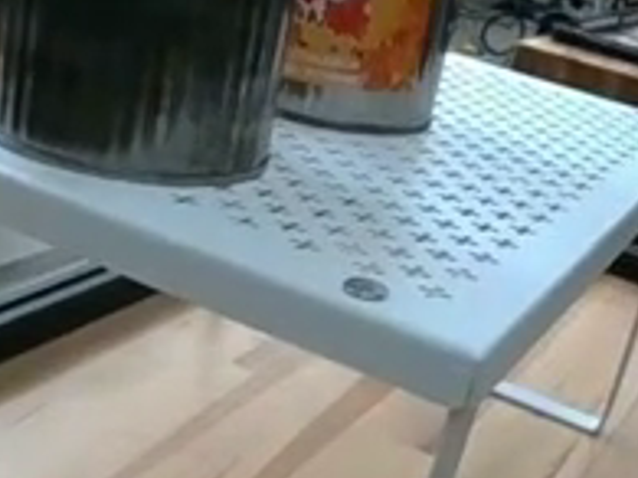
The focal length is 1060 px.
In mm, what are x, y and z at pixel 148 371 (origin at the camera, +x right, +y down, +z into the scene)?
(-80, 64, 503)

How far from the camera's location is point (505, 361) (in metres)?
0.22

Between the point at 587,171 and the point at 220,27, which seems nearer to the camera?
the point at 220,27

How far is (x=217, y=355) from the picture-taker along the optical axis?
0.53 metres

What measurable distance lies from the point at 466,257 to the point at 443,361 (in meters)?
0.06

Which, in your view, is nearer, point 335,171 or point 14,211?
point 14,211

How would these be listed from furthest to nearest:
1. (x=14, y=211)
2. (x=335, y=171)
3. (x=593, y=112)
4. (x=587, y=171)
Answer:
1. (x=593, y=112)
2. (x=587, y=171)
3. (x=335, y=171)
4. (x=14, y=211)

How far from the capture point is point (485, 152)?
358 mm

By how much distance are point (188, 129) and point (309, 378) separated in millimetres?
283

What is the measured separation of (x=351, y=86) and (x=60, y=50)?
4.50 inches

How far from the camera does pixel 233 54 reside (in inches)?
10.20

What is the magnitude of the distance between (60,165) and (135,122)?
0.02m

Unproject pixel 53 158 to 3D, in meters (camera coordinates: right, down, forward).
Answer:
(-0.063, -0.018, 0.258)

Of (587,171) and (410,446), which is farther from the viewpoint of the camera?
(410,446)

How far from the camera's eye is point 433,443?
1.587 feet

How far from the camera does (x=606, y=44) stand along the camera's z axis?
199.4 cm

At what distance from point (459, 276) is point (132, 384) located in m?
0.28

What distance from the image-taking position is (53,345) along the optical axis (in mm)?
511

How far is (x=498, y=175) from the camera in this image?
0.34 meters

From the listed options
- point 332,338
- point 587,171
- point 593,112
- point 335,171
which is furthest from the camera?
point 593,112

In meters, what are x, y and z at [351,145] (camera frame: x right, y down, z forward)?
(0.010, -0.028, 0.334)

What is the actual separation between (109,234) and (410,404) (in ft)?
1.00

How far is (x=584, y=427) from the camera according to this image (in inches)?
20.72
